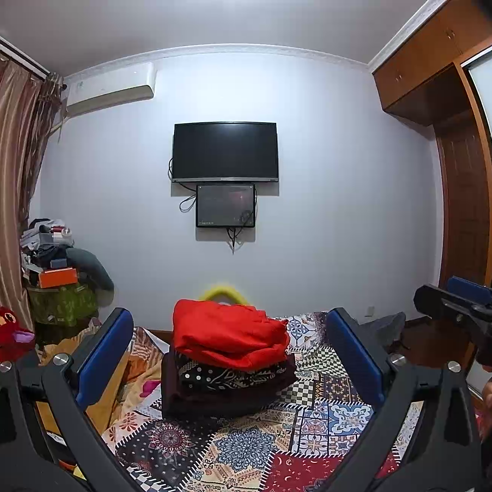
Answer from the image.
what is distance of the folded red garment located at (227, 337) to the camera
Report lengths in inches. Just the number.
15.1
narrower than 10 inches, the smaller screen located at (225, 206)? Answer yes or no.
No.
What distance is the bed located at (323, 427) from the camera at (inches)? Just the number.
14.9
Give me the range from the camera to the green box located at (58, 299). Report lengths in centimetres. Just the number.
117.8
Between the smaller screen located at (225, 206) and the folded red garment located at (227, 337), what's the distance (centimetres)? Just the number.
120.9
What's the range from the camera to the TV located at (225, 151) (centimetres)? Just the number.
149.2
